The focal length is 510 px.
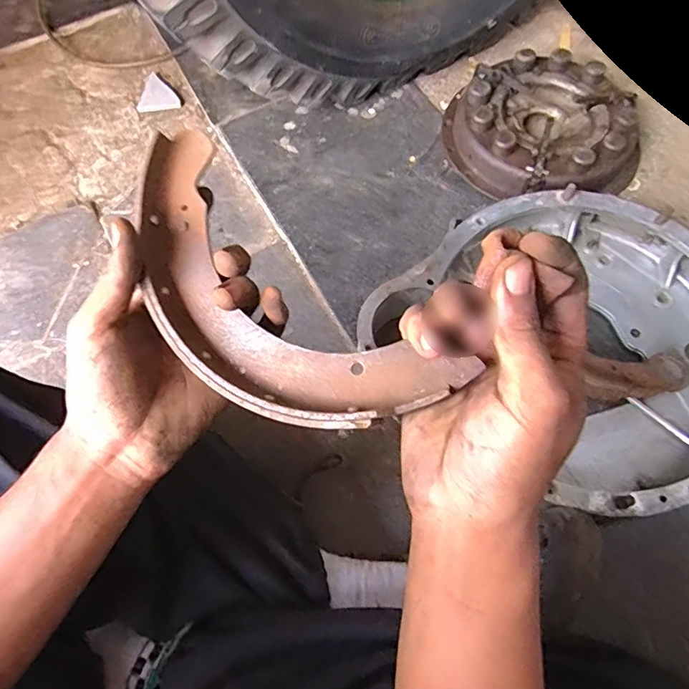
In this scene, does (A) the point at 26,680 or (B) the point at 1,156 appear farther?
(B) the point at 1,156

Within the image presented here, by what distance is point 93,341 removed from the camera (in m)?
0.27

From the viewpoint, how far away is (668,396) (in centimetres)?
53.6

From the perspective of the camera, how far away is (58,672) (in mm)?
380

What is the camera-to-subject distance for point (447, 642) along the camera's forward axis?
0.765 feet

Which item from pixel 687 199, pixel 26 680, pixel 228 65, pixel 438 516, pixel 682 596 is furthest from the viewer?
pixel 687 199

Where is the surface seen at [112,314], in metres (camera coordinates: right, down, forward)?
(-0.127, -0.017, 0.282)

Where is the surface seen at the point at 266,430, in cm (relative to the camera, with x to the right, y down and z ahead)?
(-8.3, 9.2, 55.1)

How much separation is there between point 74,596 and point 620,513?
0.43 meters

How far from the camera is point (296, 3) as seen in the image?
0.56 m

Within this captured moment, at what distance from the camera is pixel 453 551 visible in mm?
237

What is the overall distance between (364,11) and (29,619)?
672mm

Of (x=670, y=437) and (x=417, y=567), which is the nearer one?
(x=417, y=567)

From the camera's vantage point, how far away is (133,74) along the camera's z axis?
0.82m

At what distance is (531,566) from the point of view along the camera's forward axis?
9.01 inches

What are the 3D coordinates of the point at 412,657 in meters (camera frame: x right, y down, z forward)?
(0.032, 0.148, 0.245)

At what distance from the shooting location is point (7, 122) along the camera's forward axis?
2.584 feet

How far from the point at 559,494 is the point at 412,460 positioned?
26.3 cm

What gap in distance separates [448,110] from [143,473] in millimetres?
663

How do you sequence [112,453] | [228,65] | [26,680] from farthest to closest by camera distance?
[228,65] → [26,680] → [112,453]

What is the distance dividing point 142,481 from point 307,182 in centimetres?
50.5

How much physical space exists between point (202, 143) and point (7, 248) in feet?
1.74
